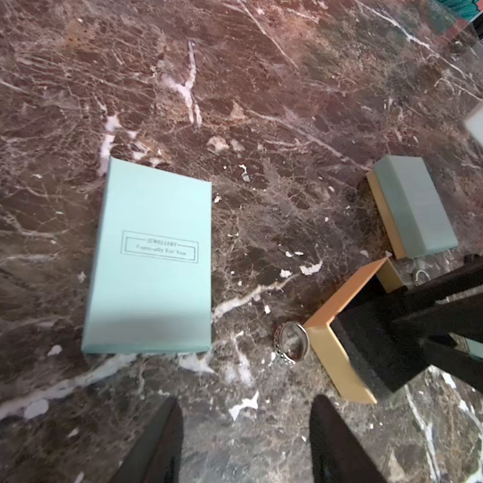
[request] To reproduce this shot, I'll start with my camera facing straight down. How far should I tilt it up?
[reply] 34°.
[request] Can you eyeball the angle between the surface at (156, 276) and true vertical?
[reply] 89°.
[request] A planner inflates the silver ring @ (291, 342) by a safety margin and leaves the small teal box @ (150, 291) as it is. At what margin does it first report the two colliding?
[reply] 5.6 cm.
